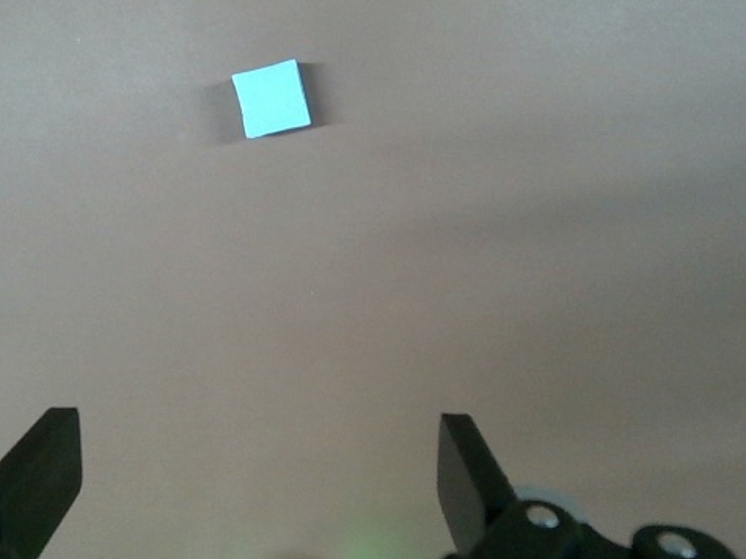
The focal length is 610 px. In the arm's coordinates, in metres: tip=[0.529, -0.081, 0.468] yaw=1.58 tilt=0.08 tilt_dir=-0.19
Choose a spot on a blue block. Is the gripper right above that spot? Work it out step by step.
Blue block: pixel (272, 98)
Going straight down, the gripper lands at: (295, 205)
Offset right in the picture ≈ -0.017 m
Offset up in the picture ≈ 0.106 m
Picture right, in the arm's axes = (cos(yaw), sin(yaw)) = (cos(1.58), sin(1.58)) = (-0.009, 1.000)
Picture up, in the arm's axes = (-sin(yaw), cos(yaw)) = (-1.000, -0.009)
Move = offset right · picture right + offset up · picture up = -0.017 · (-0.009, 1.000) + 0.106 · (-1.000, -0.009) = (-0.106, -0.018) m
New position = tip + move = (0.529, -0.081) + (-0.106, -0.018) = (0.423, -0.099) m
Length of the move = √((-0.106)² + (-0.018)²) = 0.108 m
Lined up (within 0.02 m)? 0.108 ≥ 0.02, so no
